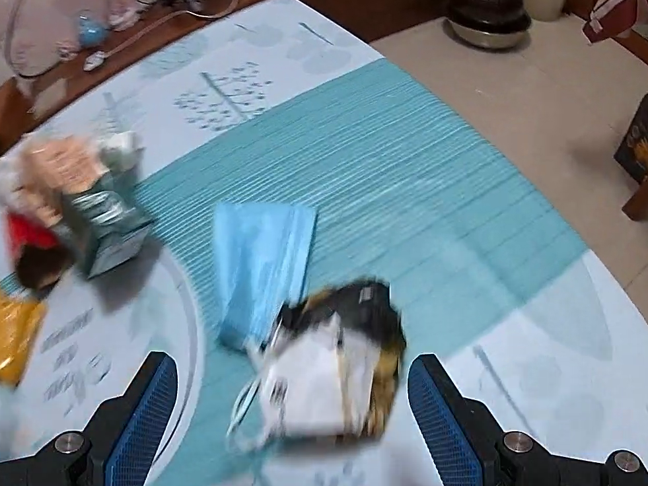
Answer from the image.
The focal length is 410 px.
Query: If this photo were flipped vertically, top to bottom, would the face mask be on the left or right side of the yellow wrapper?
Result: Right.
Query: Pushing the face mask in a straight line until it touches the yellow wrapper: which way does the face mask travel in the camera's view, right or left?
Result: Left.
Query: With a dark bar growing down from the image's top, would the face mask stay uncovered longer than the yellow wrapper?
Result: No.
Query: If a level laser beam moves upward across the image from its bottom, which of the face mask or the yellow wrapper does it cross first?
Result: The yellow wrapper.
